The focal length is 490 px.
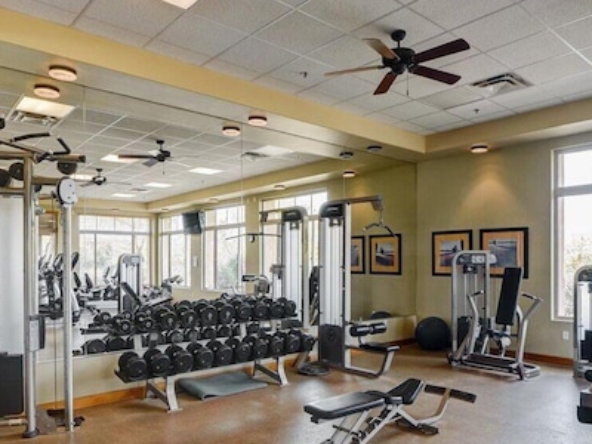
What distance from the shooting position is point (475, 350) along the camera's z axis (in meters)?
6.32

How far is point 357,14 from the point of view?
3957 mm

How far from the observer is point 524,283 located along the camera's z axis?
673 centimetres

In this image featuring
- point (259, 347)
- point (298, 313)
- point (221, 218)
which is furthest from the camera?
point (221, 218)

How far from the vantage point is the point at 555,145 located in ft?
21.4

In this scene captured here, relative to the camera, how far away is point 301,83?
5.43 m

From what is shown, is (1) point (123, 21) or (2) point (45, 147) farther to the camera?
(2) point (45, 147)

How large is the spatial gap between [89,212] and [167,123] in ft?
5.01

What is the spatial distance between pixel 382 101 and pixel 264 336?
9.96ft

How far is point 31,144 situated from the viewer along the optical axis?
7.00 meters

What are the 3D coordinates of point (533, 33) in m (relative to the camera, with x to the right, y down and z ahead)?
(2.00, -1.57, 4.27)

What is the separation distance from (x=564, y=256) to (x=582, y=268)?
1.07 metres

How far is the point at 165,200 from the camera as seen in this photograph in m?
7.60

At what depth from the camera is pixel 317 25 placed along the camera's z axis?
4.16 m

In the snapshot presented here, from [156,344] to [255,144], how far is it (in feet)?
10.4

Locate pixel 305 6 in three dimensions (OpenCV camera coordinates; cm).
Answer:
(8, -159, 386)

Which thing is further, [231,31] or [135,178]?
[135,178]

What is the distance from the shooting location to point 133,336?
469 centimetres

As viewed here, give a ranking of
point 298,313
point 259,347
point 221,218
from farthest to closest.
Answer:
point 221,218 > point 298,313 > point 259,347

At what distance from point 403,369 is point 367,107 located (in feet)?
10.7

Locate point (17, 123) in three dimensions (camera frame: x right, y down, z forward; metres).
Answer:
(-3.28, -1.13, 6.10)

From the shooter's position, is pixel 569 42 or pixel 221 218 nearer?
pixel 569 42

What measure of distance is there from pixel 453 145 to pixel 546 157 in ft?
4.04
